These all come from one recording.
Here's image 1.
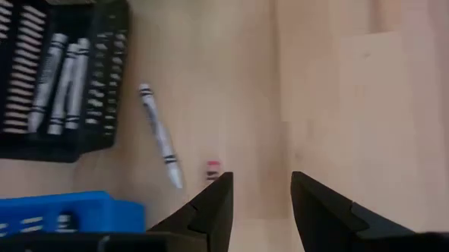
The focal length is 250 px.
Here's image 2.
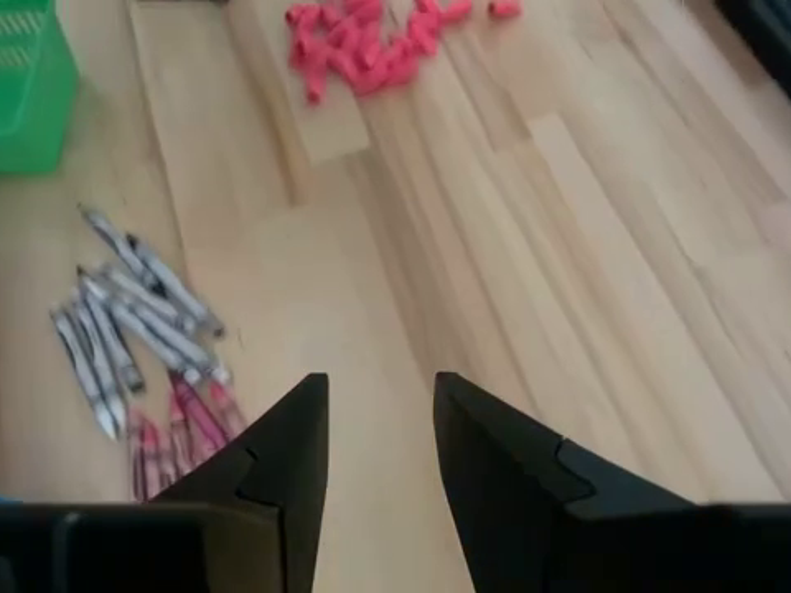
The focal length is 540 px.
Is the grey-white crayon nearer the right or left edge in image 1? left
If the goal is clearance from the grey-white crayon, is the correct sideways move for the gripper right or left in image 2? right
